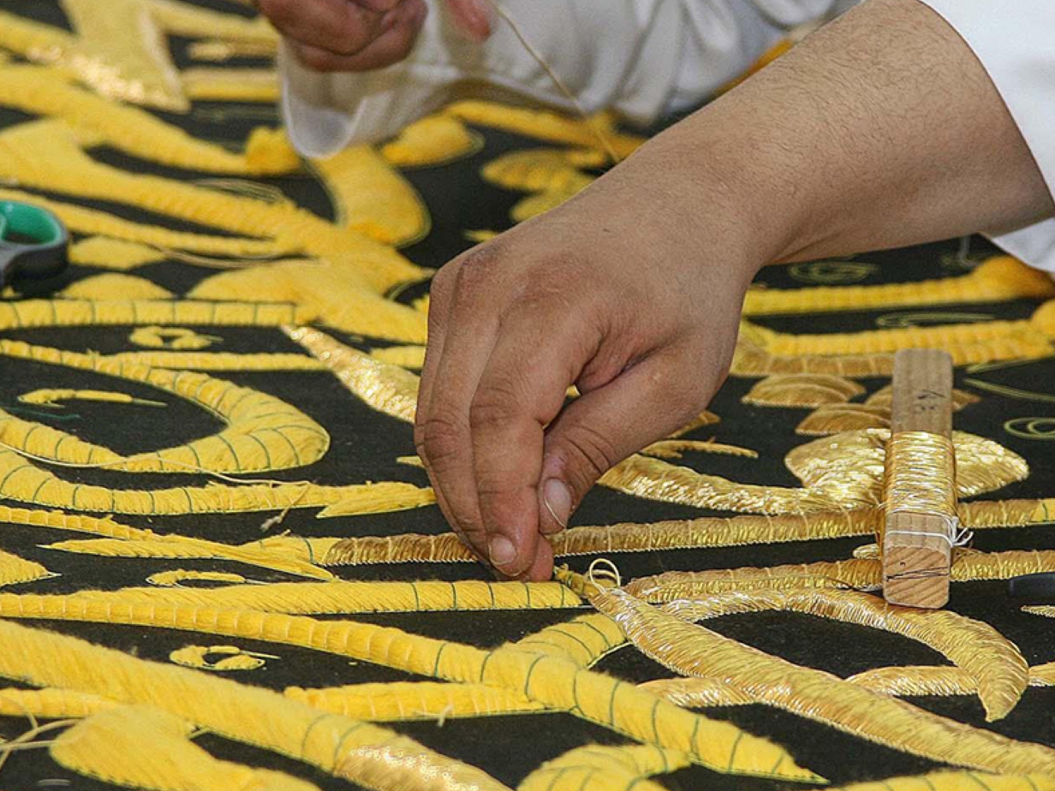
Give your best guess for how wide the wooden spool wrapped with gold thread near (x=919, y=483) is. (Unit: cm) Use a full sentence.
For the wooden spool wrapped with gold thread near (x=919, y=483), the width is 2.3 cm.
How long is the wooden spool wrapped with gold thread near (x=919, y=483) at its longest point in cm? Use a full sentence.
The actual length of the wooden spool wrapped with gold thread near (x=919, y=483) is close to 8.5 cm.
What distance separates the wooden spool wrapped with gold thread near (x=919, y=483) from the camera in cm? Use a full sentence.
From where the picture was taken, the wooden spool wrapped with gold thread near (x=919, y=483) is about 88.2 cm away.
